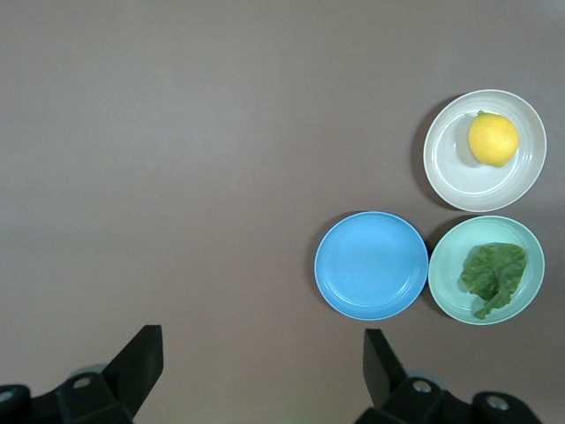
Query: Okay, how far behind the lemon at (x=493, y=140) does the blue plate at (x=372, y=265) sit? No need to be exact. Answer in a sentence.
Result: Compared with the lemon at (x=493, y=140), the blue plate at (x=372, y=265) is farther from the lens by 0.10 metres.
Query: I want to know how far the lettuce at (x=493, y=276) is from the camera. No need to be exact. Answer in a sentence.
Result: The range from the camera to the lettuce at (x=493, y=276) is 0.59 metres.
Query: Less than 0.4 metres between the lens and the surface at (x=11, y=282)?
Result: no
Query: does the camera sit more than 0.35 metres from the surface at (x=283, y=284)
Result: yes
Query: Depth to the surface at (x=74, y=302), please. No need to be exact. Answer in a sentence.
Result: The surface at (x=74, y=302) has a depth from the camera of 0.65 metres.
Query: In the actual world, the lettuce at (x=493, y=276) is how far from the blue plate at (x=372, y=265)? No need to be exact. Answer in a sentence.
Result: The lettuce at (x=493, y=276) and the blue plate at (x=372, y=265) sit about 0.21 metres from each other.
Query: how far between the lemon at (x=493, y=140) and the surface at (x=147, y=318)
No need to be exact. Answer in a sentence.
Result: The segment joining the lemon at (x=493, y=140) and the surface at (x=147, y=318) has a length of 0.67 metres.
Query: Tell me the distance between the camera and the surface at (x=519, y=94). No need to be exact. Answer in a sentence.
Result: The z-distance from the camera to the surface at (x=519, y=94) is 0.56 metres.
